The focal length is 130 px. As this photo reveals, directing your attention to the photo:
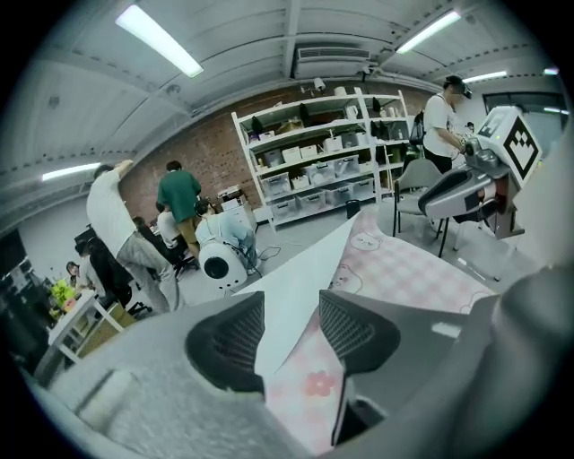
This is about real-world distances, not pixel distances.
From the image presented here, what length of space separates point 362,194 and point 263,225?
2011 millimetres

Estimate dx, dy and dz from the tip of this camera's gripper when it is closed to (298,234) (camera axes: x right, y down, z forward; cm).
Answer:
(12.1, 7.9, 193.9)

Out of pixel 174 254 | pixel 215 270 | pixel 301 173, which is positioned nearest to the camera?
pixel 215 270

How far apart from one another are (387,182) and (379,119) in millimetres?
1216

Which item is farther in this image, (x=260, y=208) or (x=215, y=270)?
(x=260, y=208)

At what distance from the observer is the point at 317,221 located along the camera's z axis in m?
2.243

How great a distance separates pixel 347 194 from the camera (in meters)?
2.108

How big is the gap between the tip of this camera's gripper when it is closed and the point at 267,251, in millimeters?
1795

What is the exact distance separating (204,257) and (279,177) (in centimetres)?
147.7

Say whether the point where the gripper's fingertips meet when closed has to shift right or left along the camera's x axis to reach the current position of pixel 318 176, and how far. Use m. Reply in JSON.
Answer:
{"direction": "right", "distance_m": 0.427}

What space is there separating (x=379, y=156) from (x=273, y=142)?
1846mm

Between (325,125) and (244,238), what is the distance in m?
1.925

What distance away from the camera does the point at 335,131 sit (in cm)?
205.9

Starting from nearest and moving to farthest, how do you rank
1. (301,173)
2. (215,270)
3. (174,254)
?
(215,270) → (174,254) → (301,173)

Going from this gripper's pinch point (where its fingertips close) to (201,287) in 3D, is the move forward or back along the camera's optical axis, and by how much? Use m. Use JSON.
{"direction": "forward", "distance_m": 1.344}

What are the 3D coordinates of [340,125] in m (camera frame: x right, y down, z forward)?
(0.786, -1.555, 1.753)

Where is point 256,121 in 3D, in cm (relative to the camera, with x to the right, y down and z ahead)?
(-47.7, -148.0, 161.0)

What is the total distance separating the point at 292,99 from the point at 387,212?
104.95 inches

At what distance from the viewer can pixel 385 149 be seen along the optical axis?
1831 mm

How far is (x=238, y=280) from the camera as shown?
100.7cm

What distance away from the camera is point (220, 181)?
8.260 feet

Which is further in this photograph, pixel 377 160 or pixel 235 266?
pixel 377 160

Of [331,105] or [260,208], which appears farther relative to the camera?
[260,208]

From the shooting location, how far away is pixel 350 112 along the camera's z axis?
1.695 meters

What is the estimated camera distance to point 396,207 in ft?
3.516

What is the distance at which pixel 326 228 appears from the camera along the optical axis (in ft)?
6.496

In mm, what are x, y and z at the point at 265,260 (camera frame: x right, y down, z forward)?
(-301, 441, 1668)
